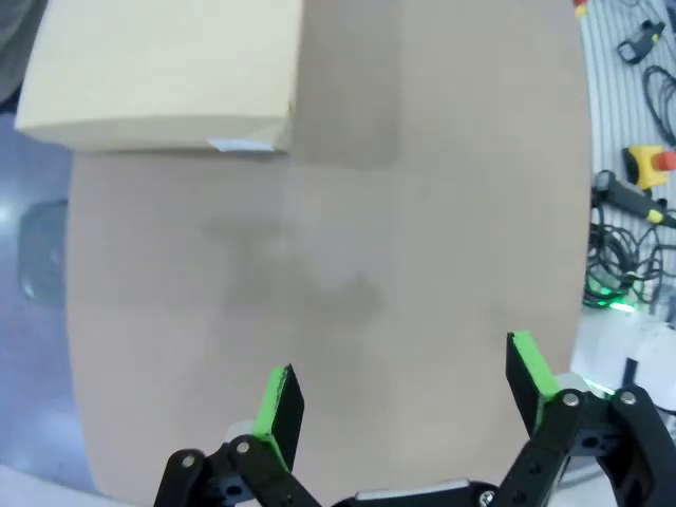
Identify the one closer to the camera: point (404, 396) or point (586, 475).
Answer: point (404, 396)
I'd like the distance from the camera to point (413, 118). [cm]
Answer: around 37.2 cm
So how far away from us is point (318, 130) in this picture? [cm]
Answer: around 35.9 cm
